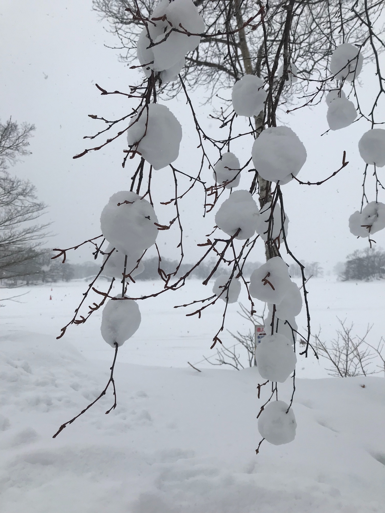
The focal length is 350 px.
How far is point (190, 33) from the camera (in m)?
0.55
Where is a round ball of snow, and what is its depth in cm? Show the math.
Pixel: (156, 135)
Endpoints: (148, 105), (165, 166)
Apparent size = sqrt((165 - 148)^2 + (166 - 105)^2) = 63 px
Real size ≈ 9.8 cm
Depth = focal length * real size / apparent size = 350 * 9.8 / 63 = 54.4 cm
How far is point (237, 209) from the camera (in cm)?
60.2
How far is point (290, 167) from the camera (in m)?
0.56
